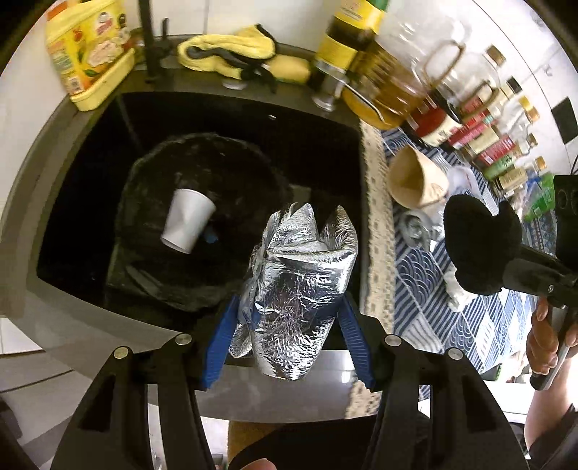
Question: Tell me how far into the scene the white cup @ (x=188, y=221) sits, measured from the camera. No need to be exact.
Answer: 30 centimetres.

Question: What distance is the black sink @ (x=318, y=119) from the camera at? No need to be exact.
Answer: 29 centimetres.

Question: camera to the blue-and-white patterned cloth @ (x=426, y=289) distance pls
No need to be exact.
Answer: 25 centimetres.

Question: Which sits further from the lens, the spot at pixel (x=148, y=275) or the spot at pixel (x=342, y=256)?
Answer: The spot at pixel (x=148, y=275).

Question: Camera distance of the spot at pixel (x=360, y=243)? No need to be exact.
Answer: 24 centimetres.

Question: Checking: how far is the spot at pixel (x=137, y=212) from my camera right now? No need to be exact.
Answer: 27 centimetres.

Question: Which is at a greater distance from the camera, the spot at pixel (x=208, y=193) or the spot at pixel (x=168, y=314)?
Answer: The spot at pixel (x=208, y=193).

